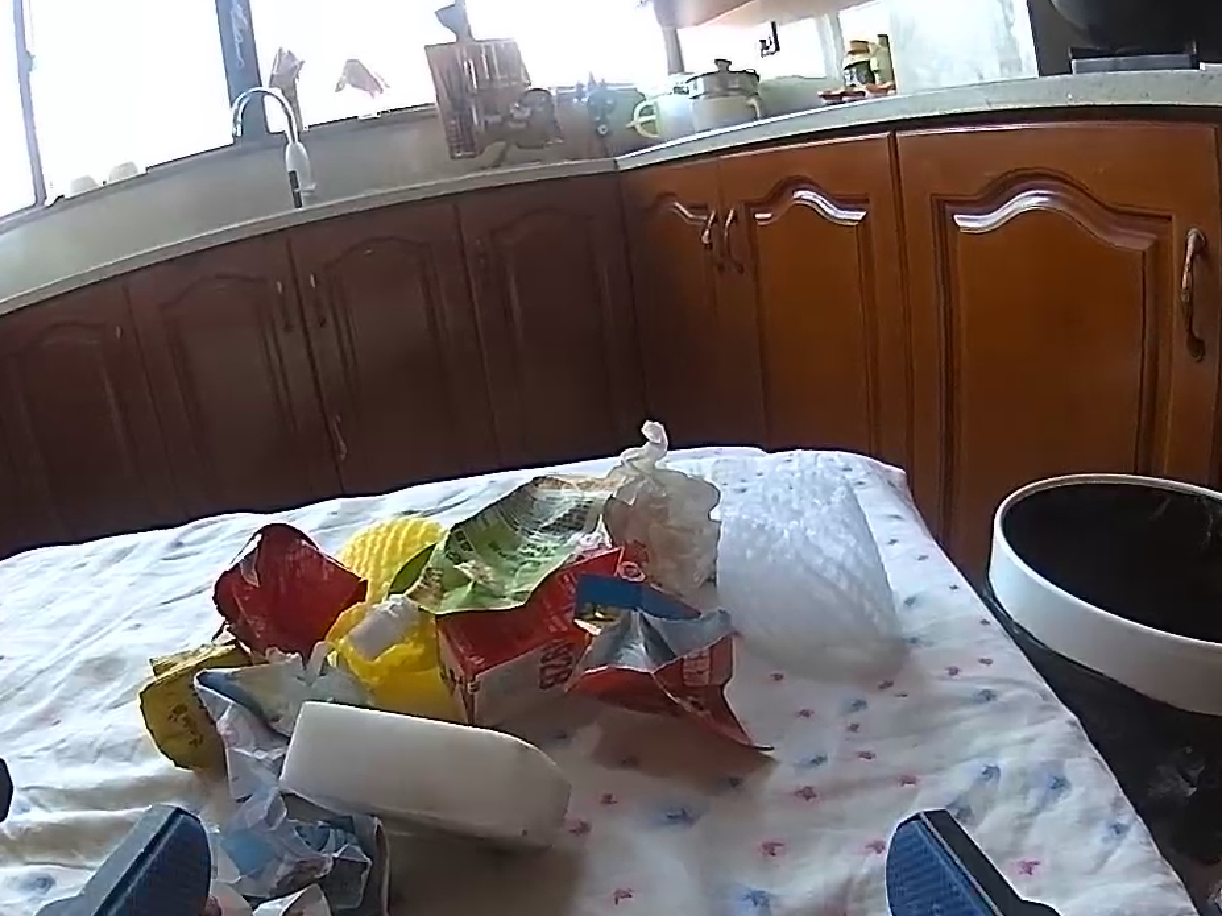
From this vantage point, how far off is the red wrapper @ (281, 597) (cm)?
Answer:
31.3 cm
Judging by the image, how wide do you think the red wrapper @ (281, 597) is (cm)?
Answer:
4.6 cm
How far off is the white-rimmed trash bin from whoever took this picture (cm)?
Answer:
35.9 cm
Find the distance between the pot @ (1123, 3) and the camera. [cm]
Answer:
54.5 cm
